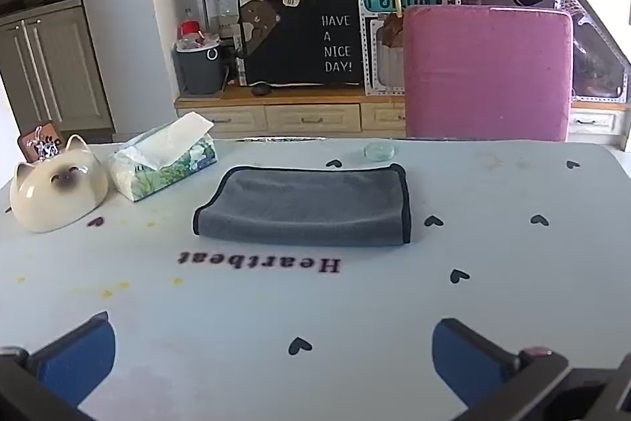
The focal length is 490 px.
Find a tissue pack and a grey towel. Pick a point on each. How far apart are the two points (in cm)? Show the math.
Tissue pack: pixel (159, 158), depth ~ 80.0 cm
Grey towel: pixel (258, 206), depth ~ 72.7 cm
Difference in the image plane ~ 18.5 cm
Depth difference = 80.0 - 72.7 = 7.3 cm
Straight-line distance = sqrt(difference in the image plane**2 + depth difference**2) = sqrt(18.5**2 + 7.3**2) = 19.9 cm
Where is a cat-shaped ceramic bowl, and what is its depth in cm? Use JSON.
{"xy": [56, 191], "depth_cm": 72.9}
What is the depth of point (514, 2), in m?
1.85
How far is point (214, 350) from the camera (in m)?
0.52
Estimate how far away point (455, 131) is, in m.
2.02
